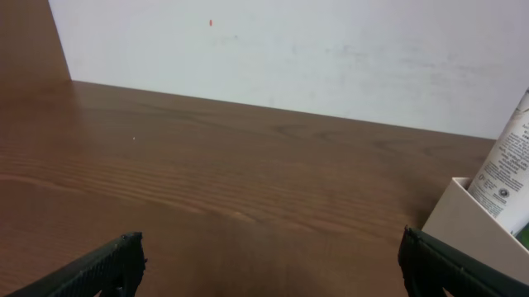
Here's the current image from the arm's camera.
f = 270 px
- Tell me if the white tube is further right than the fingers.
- Yes
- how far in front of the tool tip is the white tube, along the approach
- Roughly 12.7 centimetres
